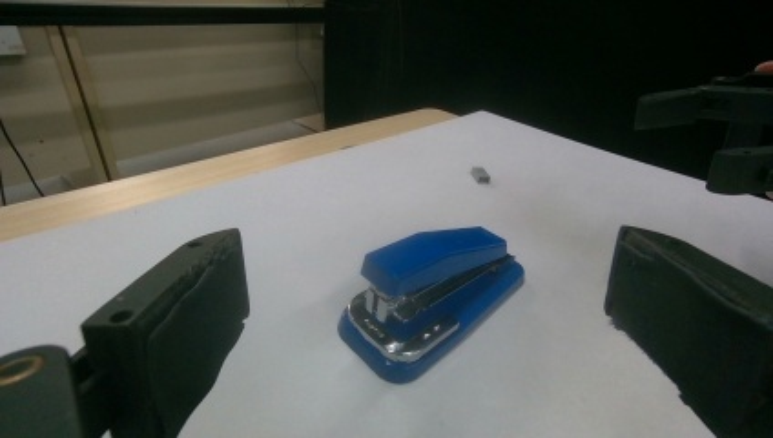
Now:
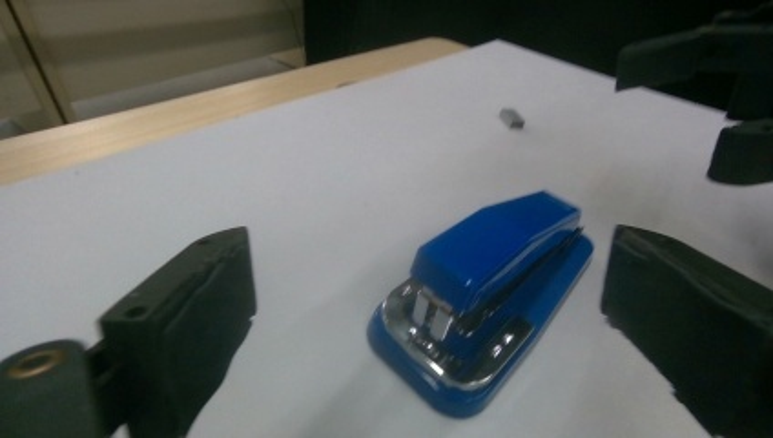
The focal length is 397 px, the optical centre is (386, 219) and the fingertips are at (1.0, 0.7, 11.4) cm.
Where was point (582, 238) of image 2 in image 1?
[515, 264]
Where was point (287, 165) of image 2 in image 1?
[292, 209]
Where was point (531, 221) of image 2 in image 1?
[456, 243]
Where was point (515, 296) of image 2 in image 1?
[446, 299]
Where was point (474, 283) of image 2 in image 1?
[399, 277]
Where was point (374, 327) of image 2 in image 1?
[343, 321]
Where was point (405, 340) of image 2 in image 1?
[362, 326]
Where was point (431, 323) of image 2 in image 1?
[376, 311]
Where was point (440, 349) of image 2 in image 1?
[383, 330]
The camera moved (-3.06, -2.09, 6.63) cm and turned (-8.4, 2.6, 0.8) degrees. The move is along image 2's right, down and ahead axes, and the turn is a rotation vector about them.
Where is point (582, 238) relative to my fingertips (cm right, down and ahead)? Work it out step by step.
Match in image 1: (515, 264)
Lens distortion: small
Corrected for the turn = (515, 264) rotated by (8.4, -2.6, -0.8) degrees = (495, 204)
Parallax in x = 495 − 582 = -87 px
Pixels from centre = 495 − 386 = 109 px
Depth = (focal length × move right − pixels from centre × move ahead) ÷ parallax = (397 × (-3.06) − 109 × 6.63) ÷ (-87) = (-1214.82 − 722.67) ÷ (-87) = -1937.49 ÷ (-87) = 22.3 cm
Right of the camera = (x − centre x) × depth ÷ focal length = (582 − 386) × 22.3 ÷ 397 = 11.0 cm
Down from the camera = (y − centre y) × depth ÷ focal length = (238 − 219) × 22.3 ÷ 397 = 1.1 cm
From the fingertips = (right, down, depth) − fingertips = (11.0, 1.1, 22.3) − (1.0, 0.7, 11.4) = (10.0, 0.4, 10.9) cm
Between the fingers? no
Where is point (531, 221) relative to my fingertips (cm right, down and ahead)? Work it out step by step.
Match in image 1: (456, 243)
Lens distortion: small
Corrected for the turn = (456, 243) rotated by (8.4, -2.6, -0.8) degrees = (438, 184)
Parallax in x = 438 − 531 = -93 px
Pixels from centre = 438 − 386 = 52 px
Depth = (focal length × move right − pixels from centre × move ahead) ÷ parallax = (397 × (-3.06) − 52 × 6.63) ÷ (-93) = (-1214.82 − 344.76) ÷ (-93) = -1559.58 ÷ (-93) = 16.8 cm
Right of the camera = (x − centre x) × depth ÷ focal length = (531 − 386) × 16.8 ÷ 397 = 6.1 cm
Down from the camera = (y − centre y) × depth ÷ focal length = (221 − 219) × 16.8 ÷ 397 = 0.1 cm
From the fingertips = (right, down, depth) − fingertips = (6.1, 0.1, 16.8) − (1.0, 0.7, 11.4) = (5.1, -0.6, 5.4) cm
Between the fingers? no
